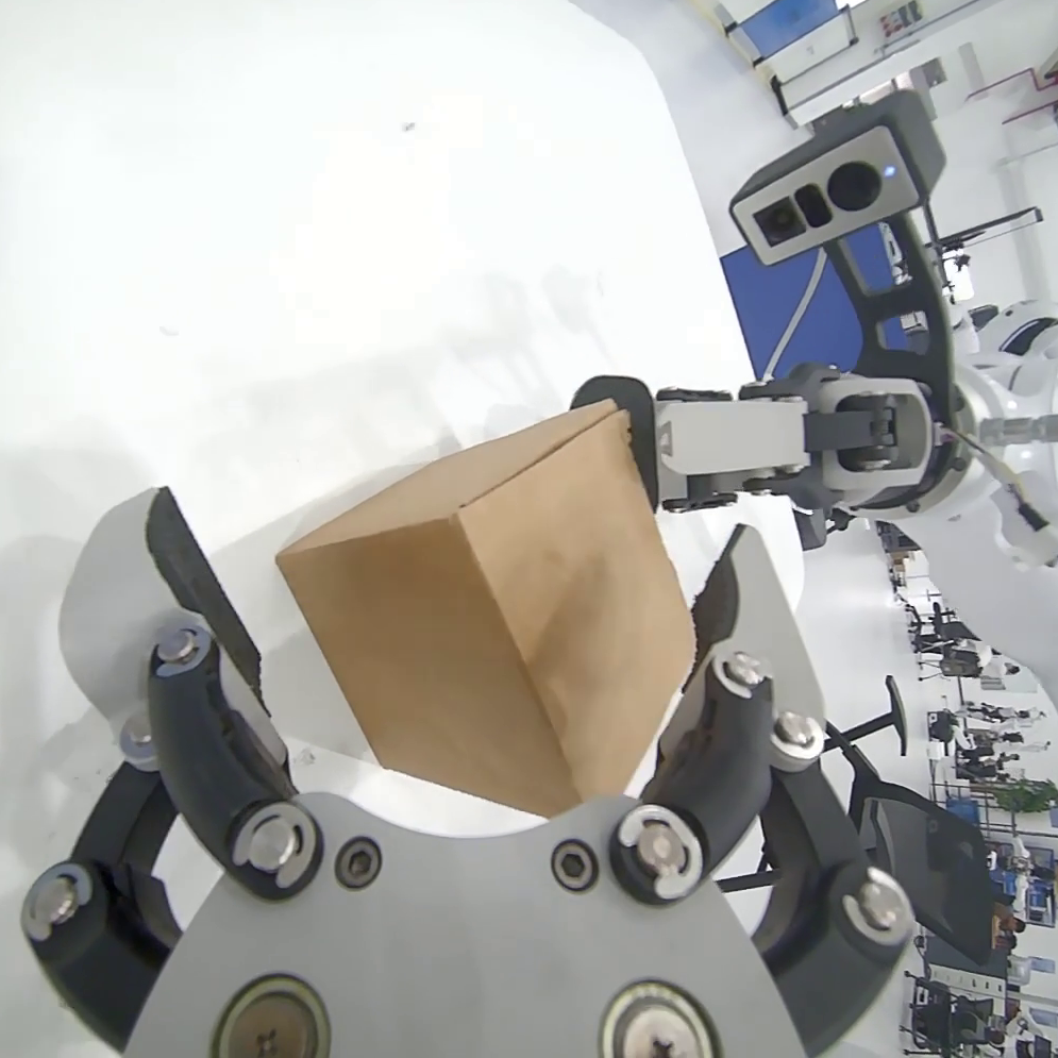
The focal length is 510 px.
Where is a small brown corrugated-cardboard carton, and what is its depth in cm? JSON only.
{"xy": [499, 619], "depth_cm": 10.2}
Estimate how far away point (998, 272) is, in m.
3.848
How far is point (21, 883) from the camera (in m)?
0.102
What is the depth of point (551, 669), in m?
0.109
